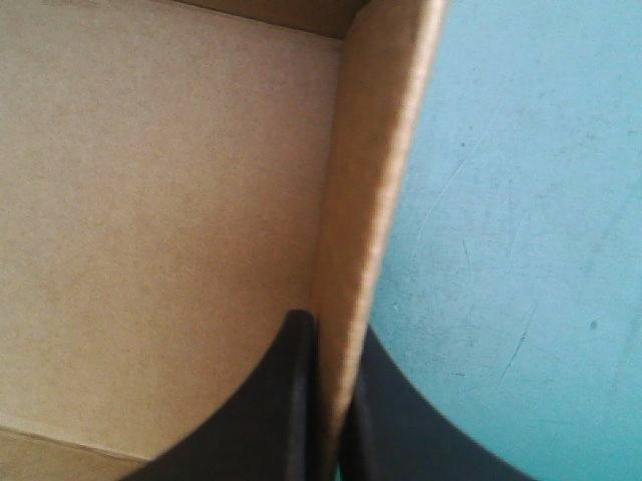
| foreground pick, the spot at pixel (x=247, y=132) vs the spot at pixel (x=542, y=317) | spot at pixel (x=247, y=132) |
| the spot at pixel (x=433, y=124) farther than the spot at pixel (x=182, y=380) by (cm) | 7.2 |
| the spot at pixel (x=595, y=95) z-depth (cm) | 26.4 |
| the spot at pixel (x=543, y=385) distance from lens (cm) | 26.4 |
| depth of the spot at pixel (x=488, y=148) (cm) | 26.4 |
